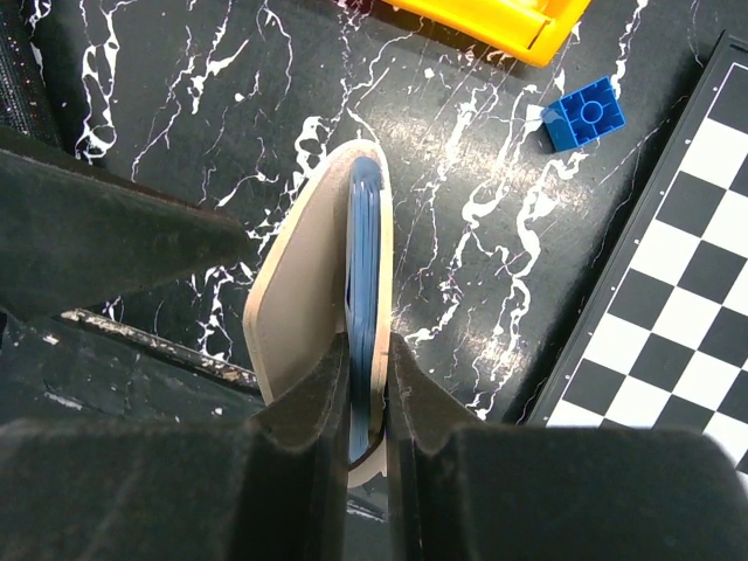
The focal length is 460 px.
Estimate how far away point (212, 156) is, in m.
0.337
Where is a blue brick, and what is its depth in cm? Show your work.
Location: (588, 113)
Opposite edges: (572, 92), (593, 138)
Size in pixels = sqrt((593 - 572)^2 + (138 - 92)^2) = 51 px
Actual size: about 3.2 cm
Distance = focal length * actual size / size in pixels = 460 * 3.2 / 51 = 28.9 cm
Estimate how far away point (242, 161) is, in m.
0.337
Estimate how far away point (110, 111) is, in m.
0.334
